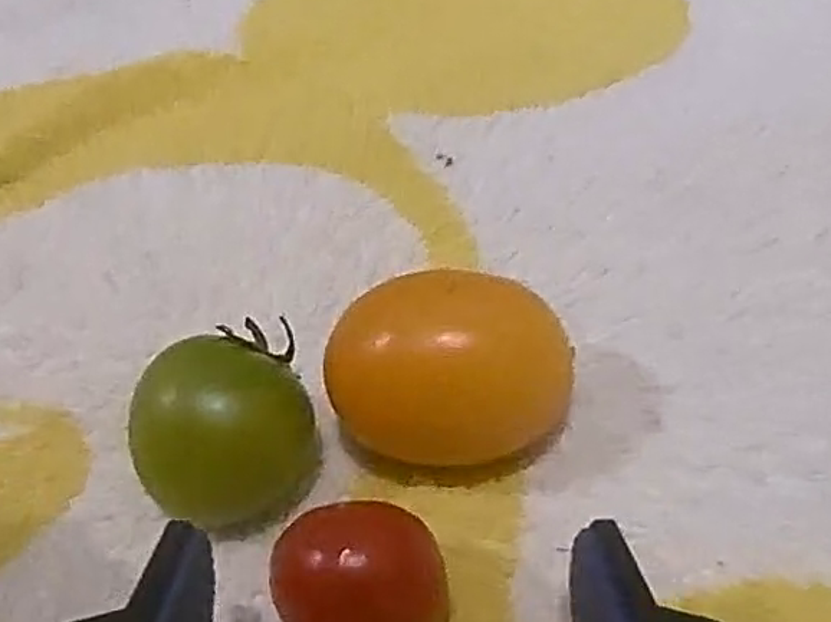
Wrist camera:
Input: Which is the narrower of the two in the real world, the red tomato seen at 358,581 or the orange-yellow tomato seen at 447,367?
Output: The red tomato.
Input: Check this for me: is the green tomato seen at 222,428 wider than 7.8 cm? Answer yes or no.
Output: No.
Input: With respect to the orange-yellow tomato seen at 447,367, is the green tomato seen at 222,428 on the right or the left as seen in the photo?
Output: Left.
